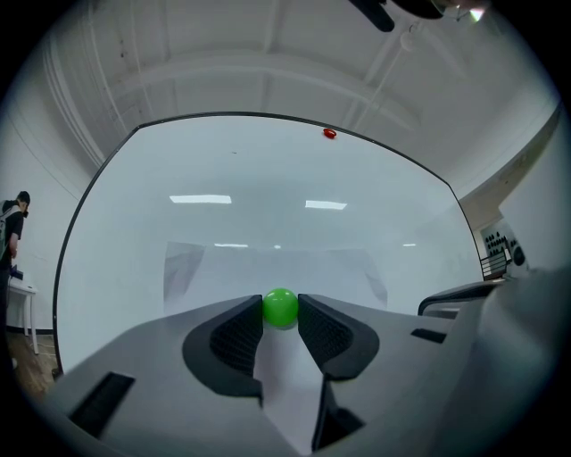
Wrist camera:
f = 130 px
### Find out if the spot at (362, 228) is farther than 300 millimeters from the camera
No

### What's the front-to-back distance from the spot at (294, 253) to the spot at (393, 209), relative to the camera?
51 millimeters

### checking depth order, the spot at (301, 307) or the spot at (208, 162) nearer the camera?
The spot at (301, 307)

